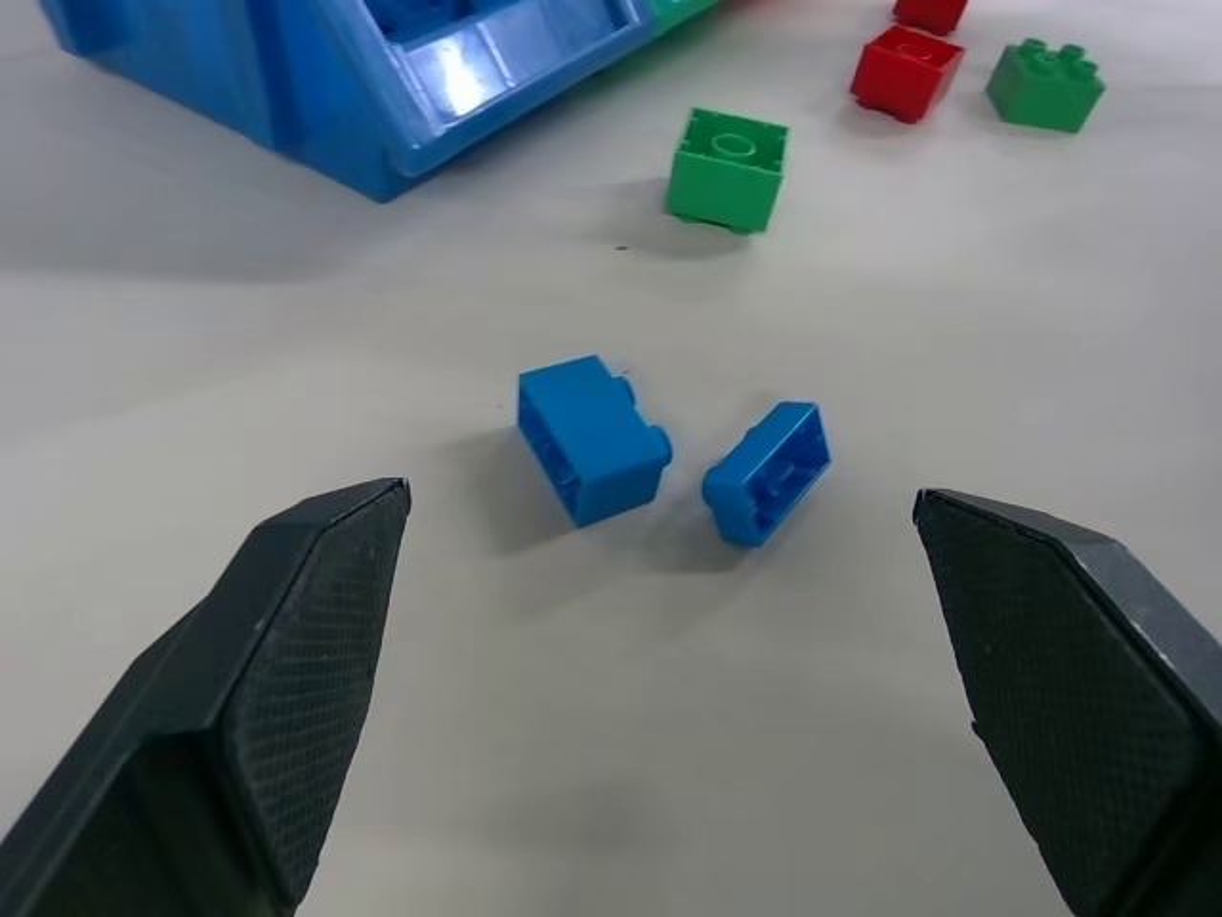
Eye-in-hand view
How wide is the smaller blue block near column 757, row 486 where the fingers would close on it?
Options: 1.8 centimeters | 3.4 centimeters
1.8 centimeters

So how long's the green block near column 1041, row 86?
Options: 7.8 centimeters | 4.2 centimeters
4.2 centimeters

How far from the camera would you say the green block near column 1041, row 86 is?
Options: 46.2 centimeters | 29.5 centimeters
29.5 centimeters

